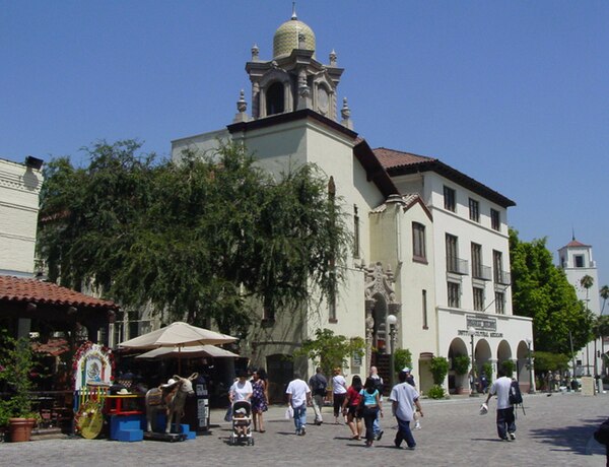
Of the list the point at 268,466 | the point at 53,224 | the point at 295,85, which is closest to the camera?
the point at 268,466

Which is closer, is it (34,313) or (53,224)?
(34,313)

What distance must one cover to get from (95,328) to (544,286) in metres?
47.7

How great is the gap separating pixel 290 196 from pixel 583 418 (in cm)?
1300

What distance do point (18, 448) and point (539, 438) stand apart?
11955mm

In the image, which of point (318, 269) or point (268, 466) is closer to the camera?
point (268, 466)

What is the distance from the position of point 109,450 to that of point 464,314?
114 feet

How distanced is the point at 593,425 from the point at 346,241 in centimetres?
1214

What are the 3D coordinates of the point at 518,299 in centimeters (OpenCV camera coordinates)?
(1716, 534, 6006)

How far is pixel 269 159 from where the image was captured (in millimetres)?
36562

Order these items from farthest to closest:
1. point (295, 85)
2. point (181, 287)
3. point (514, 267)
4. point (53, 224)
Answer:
point (514, 267) → point (295, 85) → point (53, 224) → point (181, 287)

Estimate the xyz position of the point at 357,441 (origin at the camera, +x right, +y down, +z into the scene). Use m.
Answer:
(1.26, 4.90, 17.64)

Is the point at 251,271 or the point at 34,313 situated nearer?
the point at 34,313

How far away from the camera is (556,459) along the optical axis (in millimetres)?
14062

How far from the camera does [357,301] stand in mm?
37750

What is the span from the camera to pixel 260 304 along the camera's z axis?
115ft

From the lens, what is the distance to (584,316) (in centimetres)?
6300

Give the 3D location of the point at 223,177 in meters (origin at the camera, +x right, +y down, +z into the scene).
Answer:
(-3.13, -2.18, 28.98)

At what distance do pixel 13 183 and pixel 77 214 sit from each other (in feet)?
26.3

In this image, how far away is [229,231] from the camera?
2750cm

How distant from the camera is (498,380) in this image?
667 inches

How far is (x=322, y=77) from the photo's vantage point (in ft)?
125

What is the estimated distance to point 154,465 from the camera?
13125 millimetres
